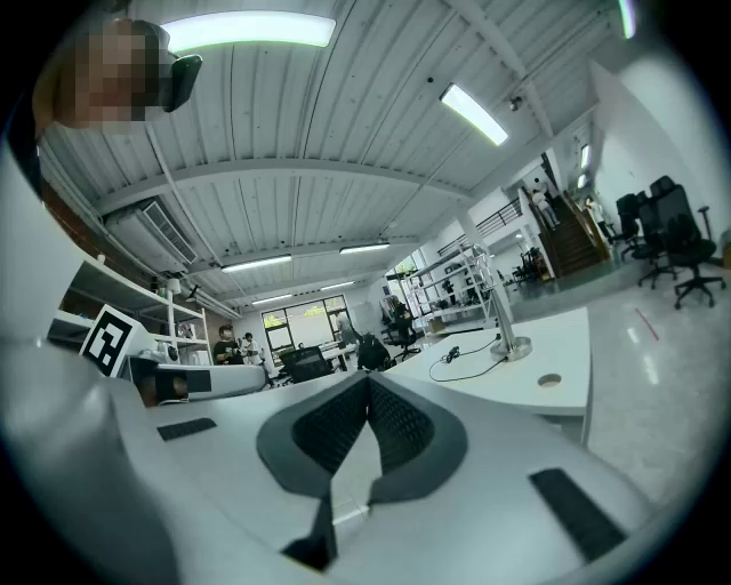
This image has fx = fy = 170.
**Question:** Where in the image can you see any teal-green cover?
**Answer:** not in this picture

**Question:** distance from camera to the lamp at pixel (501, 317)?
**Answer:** around 1.6 feet

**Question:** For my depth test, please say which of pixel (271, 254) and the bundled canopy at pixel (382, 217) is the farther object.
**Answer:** bundled canopy not visible

